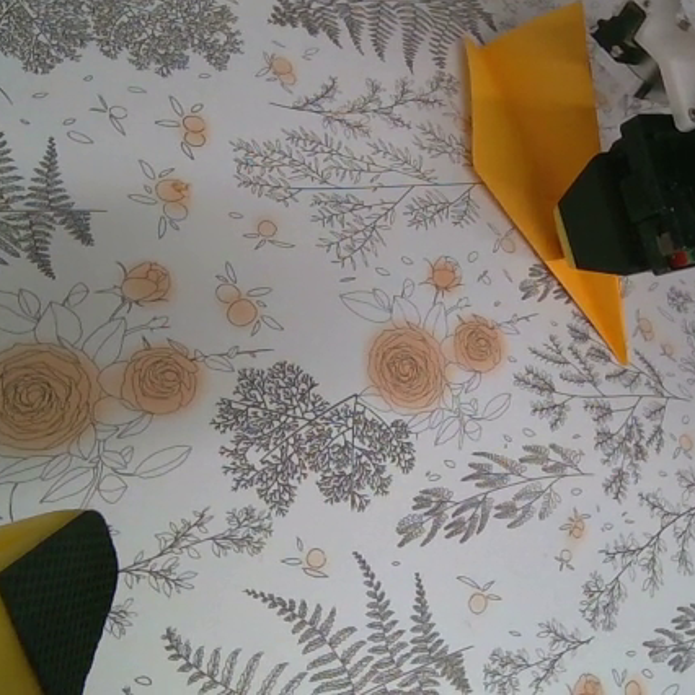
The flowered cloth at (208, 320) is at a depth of 10 inches.
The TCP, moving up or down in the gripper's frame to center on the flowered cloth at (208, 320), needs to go 2 inches down.
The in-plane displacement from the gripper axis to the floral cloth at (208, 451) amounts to 3 inches left and 3 inches down.
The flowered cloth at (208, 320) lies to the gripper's left.
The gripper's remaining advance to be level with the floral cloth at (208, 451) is 5 inches.
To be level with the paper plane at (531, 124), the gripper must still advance 13 inches.
